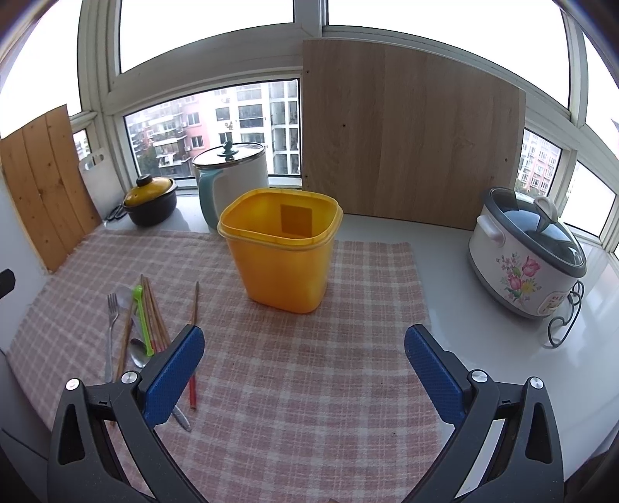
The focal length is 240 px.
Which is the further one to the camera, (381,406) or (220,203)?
(220,203)

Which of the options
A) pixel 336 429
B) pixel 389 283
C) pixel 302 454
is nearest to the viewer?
pixel 302 454

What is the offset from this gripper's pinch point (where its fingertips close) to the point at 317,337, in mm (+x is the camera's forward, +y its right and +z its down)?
(183, 16, 73)

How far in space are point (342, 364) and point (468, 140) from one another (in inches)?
20.68

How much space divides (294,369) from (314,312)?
9.6cm

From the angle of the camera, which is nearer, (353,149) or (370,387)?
(370,387)

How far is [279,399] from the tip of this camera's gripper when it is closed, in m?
0.18

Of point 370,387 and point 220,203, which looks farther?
point 220,203

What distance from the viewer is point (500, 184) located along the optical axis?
42.4cm

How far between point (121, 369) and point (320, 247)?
0.34 meters

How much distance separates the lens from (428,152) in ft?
1.43

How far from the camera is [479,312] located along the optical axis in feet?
1.06

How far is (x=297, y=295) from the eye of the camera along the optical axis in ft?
1.01

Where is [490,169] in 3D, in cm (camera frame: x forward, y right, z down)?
(41.4, 44.5, -21.0)

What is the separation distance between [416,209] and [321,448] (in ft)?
1.68

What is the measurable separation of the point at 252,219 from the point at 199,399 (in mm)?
263

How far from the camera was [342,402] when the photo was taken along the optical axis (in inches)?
9.46

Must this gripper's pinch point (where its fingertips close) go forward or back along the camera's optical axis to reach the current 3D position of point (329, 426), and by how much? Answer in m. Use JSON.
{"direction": "forward", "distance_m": 0.090}

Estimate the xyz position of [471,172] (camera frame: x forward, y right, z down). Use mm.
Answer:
(433, 390, -198)

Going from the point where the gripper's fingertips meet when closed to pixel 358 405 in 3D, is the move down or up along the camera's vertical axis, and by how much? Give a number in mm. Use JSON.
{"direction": "down", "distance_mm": 138}

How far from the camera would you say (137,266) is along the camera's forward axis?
42.1 centimetres

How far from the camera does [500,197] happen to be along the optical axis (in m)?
0.37

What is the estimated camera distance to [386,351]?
0.29 meters

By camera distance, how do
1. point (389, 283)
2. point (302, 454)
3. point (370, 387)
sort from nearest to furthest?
point (302, 454)
point (370, 387)
point (389, 283)

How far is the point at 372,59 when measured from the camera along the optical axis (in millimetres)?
350

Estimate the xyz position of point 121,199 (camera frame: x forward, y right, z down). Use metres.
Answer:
(0.666, -0.675, -0.213)

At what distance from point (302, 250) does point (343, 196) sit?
1.086 feet
